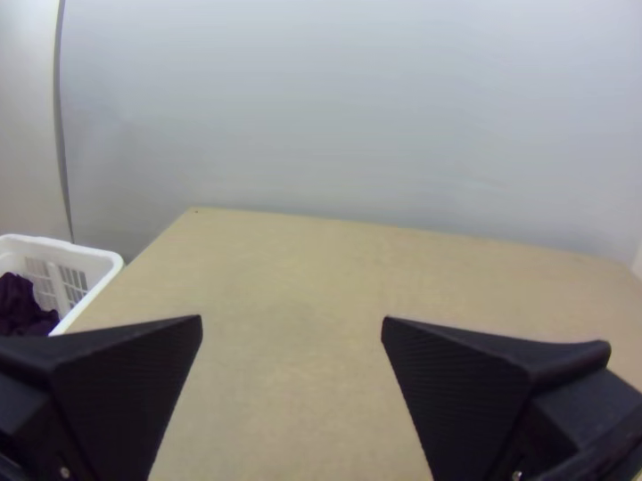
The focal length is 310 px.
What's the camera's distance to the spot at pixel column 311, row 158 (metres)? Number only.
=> 0.571
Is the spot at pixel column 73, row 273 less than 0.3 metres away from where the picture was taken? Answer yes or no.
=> No.
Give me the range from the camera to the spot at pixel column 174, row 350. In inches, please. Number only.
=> 3.1
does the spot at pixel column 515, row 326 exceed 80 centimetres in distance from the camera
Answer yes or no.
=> No.
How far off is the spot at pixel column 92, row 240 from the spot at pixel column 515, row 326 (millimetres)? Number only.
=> 908
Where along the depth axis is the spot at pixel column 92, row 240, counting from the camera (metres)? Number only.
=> 0.635
